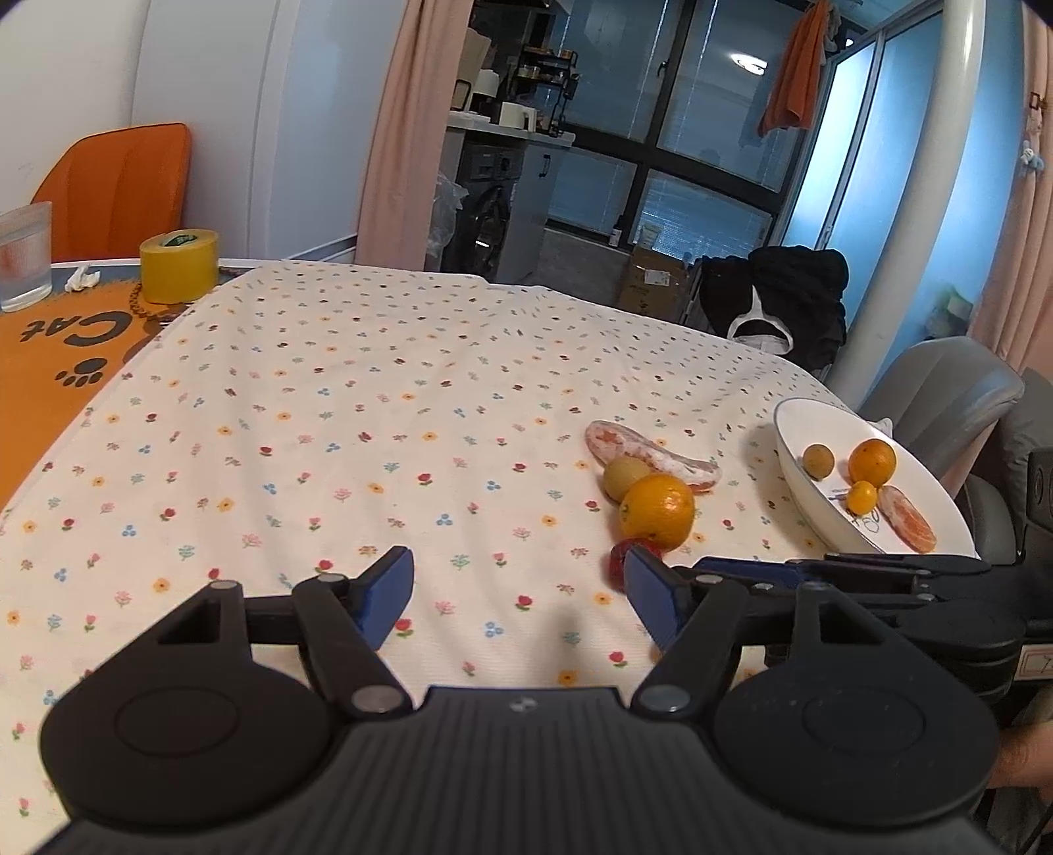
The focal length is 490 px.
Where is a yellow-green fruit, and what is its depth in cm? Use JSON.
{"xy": [623, 473], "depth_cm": 25.6}
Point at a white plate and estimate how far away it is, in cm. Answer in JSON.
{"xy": [802, 419], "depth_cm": 35.2}
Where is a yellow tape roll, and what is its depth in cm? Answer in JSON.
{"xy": [177, 262], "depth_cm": 32.5}
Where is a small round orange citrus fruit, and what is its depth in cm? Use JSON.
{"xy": [656, 512], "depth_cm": 22.0}
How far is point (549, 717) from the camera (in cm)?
5.6
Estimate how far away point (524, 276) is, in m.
2.645
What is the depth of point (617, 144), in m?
2.352
